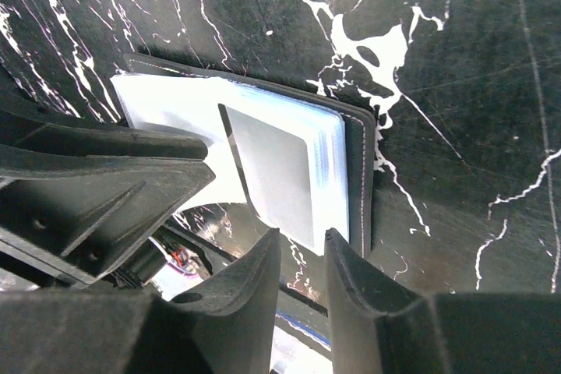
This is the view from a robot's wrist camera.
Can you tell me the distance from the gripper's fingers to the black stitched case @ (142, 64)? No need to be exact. Around 14 centimeters, I'd say.
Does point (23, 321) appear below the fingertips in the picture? Yes.
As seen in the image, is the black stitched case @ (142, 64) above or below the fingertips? In the image, the black stitched case @ (142, 64) is above the fingertips.
